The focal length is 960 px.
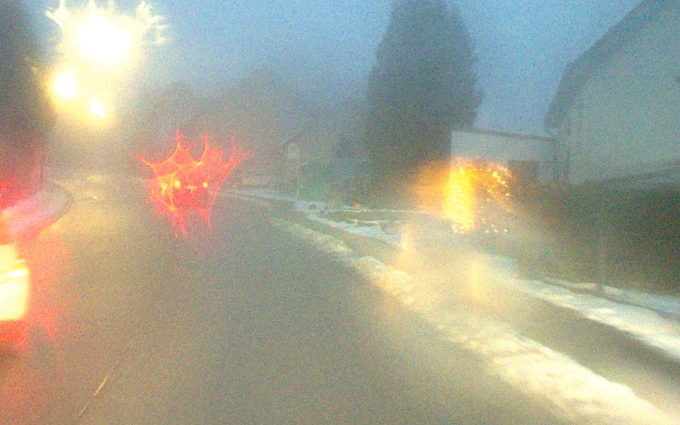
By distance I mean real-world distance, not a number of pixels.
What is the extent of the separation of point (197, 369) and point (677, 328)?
4.99 metres

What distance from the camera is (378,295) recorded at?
13.4 metres

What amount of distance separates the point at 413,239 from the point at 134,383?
16177 mm

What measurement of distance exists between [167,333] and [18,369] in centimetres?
219

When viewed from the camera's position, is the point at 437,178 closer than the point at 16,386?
No

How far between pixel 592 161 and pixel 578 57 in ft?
8.00

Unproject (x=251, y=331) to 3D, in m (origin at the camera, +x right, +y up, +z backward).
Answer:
(-0.91, -1.15, -9.85)

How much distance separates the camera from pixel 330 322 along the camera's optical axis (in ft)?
35.3

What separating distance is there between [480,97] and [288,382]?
32.8m

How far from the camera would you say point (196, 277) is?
1486 cm

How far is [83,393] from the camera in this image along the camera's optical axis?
7.07 meters

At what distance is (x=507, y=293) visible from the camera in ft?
44.3

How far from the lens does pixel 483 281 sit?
15402 millimetres

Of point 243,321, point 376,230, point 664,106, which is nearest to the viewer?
point 243,321

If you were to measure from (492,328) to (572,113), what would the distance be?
66.7 feet

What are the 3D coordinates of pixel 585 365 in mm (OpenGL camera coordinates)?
(1992, -1176, -7874)

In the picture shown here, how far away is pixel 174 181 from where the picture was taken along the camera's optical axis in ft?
143

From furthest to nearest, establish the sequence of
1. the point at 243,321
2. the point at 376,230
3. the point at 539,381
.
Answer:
1. the point at 376,230
2. the point at 243,321
3. the point at 539,381

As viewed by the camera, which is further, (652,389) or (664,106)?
(664,106)

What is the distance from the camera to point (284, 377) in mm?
7739

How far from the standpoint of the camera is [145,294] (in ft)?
41.4

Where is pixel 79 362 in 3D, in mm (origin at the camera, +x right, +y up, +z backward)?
(-2210, -1209, -8143)

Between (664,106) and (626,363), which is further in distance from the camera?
(664,106)
